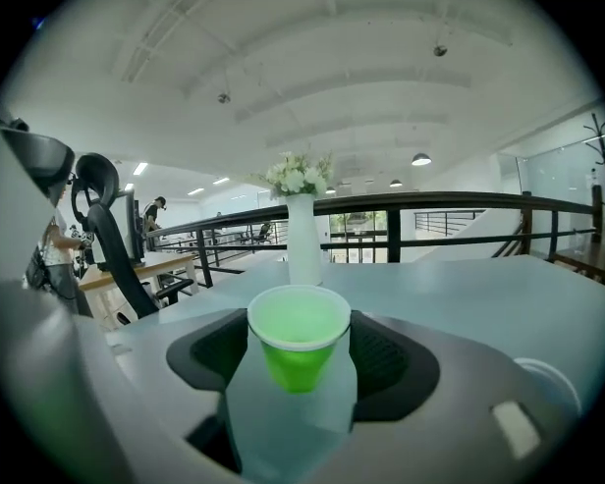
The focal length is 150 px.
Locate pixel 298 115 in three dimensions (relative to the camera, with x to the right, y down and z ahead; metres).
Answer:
(-0.104, -3.295, 3.153)

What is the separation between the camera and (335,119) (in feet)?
10.932

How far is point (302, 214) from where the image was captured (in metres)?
0.368

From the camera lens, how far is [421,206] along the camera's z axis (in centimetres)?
57.8

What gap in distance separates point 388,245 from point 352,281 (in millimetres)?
398

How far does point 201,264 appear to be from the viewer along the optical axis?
1.164m

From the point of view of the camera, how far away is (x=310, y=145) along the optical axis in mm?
4258

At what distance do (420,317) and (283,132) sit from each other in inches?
197.50

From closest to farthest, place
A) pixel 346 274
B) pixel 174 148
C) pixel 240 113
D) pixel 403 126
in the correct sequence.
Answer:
pixel 346 274
pixel 174 148
pixel 240 113
pixel 403 126

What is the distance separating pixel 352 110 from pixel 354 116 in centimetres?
22.4

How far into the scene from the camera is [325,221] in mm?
7809

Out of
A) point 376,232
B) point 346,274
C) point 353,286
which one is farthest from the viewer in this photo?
point 376,232

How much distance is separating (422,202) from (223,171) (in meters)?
3.854

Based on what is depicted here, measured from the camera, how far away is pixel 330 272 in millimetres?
479

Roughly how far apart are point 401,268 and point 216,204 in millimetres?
6510

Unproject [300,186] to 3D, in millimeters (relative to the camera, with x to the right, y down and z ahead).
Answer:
(-5, -128, 326)

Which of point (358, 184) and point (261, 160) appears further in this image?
point (358, 184)

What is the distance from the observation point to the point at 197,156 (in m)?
2.412

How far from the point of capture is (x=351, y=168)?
5.486m

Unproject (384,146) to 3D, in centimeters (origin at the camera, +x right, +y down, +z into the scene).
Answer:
(279.9, -322.4, 415.6)

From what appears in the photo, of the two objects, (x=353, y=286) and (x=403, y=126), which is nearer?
(x=353, y=286)

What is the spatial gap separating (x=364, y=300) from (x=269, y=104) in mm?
4162

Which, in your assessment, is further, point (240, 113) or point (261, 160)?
point (261, 160)
